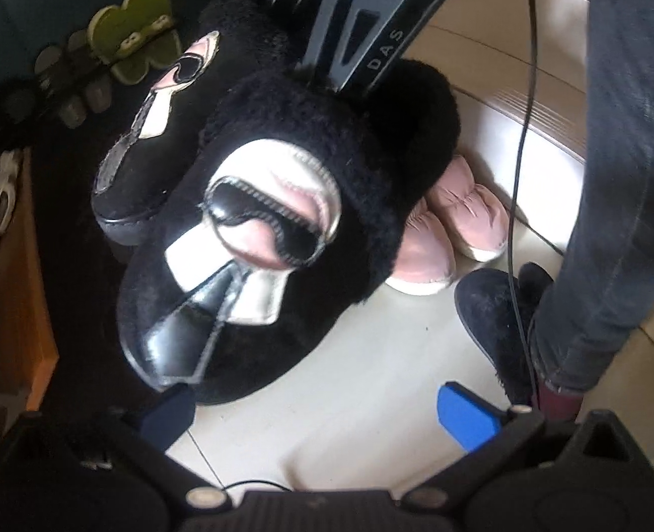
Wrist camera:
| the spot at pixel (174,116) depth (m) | 0.15 |
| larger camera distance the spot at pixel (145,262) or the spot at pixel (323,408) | spot at pixel (323,408) |
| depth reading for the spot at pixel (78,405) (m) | 0.47 |
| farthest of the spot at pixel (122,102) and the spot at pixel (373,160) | spot at pixel (122,102) |
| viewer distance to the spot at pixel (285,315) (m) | 0.14 |
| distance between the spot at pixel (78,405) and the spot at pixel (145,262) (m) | 0.51 |
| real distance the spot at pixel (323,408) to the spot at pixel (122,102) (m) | 0.96 |
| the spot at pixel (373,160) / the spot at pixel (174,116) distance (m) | 0.09 |
